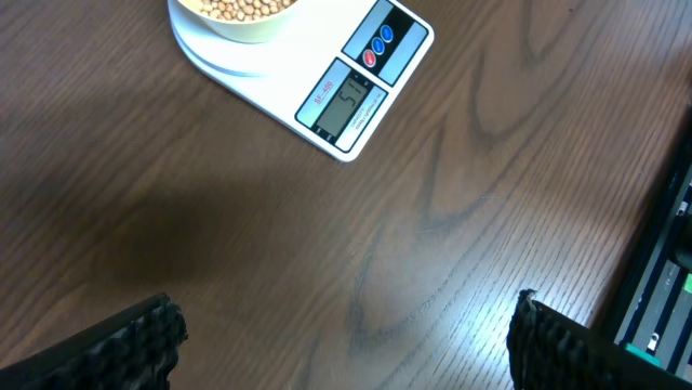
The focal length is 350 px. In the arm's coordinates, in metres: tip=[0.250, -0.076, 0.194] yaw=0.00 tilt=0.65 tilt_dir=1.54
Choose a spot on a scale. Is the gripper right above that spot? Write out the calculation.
Scale: pixel (322, 77)
Where the gripper would land: (341, 283)
Gap right in the image ≈ -0.019 m
Gap up in the image ≈ 0.172 m
Image right, in the arm's axes = (cos(yaw), sin(yaw)) = (cos(0.00), sin(0.00)) = (1.000, 0.000)
Image up, in the arm's axes = (-sin(yaw), cos(yaw)) = (0.000, 1.000)
Move = gap right × image right + gap up × image up = -0.019 × (1.000, 0.000) + 0.172 × (0.000, 1.000) = (-0.019, 0.172) m
Goal = tip + move = (0.250, -0.076) + (-0.019, 0.172) = (0.231, 0.096) m
Distance to move = √((-0.019)² + 0.172²) = 0.173 m
Lined up (within 0.02 m)? 0.173 ≥ 0.02, so no
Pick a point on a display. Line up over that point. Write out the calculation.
Display: pixel (349, 96)
Where the gripper would land: (341, 283)
Gap right in the image ≈ 0.005 m
Gap up in the image ≈ 0.157 m
Image right, in the arm's axes = (cos(yaw), sin(yaw)) = (cos(0.00), sin(0.00)) = (1.000, 0.000)
Image up, in the arm's axes = (-sin(yaw), cos(yaw)) = (0.000, 1.000)
Move = gap right × image right + gap up × image up = 0.005 × (1.000, 0.000) + 0.157 × (0.000, 1.000) = (0.005, 0.157) m
Goal = tip + move = (0.250, -0.076) + (0.005, 0.157) = (0.255, 0.081) m
Distance to move = √(0.005² + 0.157²) = 0.157 m
Lined up to begin with (within 0.02 m)? 0.157 ≥ 0.02, so no
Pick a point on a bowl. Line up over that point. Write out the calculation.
Bowl: pixel (249, 31)
Where the gripper would land: (341, 283)
Gap right in the image ≈ -0.070 m
Gap up in the image ≈ 0.178 m
Image right, in the arm's axes = (cos(yaw), sin(yaw)) = (cos(0.00), sin(0.00)) = (1.000, 0.000)
Image up, in the arm's axes = (-sin(yaw), cos(yaw)) = (0.000, 1.000)
Move = gap right × image right + gap up × image up = -0.070 × (1.000, 0.000) + 0.178 × (0.000, 1.000) = (-0.070, 0.178) m
Goal = tip + move = (0.250, -0.076) + (-0.070, 0.178) = (0.180, 0.102) m
Distance to move = √((-0.070)² + 0.178²) = 0.191 m
Lined up to begin with (within 0.02 m)? 0.191 ≥ 0.02, so no
